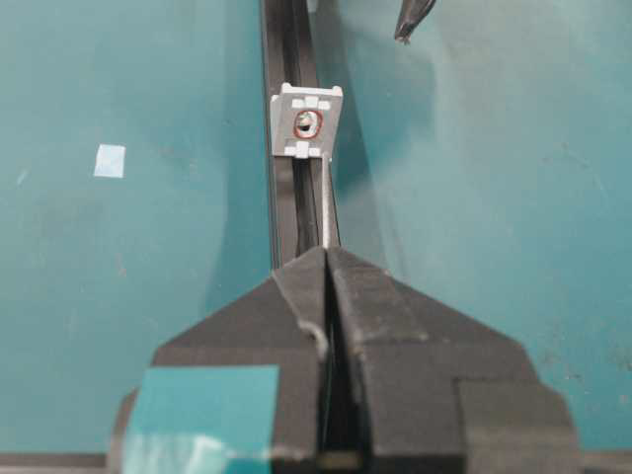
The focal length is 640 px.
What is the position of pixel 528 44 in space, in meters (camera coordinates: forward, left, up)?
(0.359, -0.121, 0.113)

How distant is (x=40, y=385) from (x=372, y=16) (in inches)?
10.17

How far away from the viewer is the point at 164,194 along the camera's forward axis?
0.246m

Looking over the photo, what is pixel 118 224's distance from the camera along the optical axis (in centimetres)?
23.4

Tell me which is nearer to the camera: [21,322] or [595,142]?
[21,322]

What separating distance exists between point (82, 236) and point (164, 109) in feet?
0.249

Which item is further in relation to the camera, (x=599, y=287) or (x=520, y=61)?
(x=520, y=61)

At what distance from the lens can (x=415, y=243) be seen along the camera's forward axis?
0.252m

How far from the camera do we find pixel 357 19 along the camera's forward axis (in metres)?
0.347

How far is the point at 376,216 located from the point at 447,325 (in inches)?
6.69

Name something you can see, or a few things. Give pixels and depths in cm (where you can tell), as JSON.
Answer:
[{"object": "thin pale wire", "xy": [325, 202]}, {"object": "small white bracket", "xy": [308, 122], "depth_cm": 20.6}]

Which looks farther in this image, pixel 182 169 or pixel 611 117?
pixel 611 117

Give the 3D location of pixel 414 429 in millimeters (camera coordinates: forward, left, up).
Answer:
(69, -11, -20)

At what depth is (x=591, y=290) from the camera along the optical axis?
25.2 cm

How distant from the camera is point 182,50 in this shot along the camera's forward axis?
303 mm

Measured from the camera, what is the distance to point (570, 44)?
366mm

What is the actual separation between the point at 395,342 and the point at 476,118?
24.7 centimetres

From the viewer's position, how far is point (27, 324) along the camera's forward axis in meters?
0.204
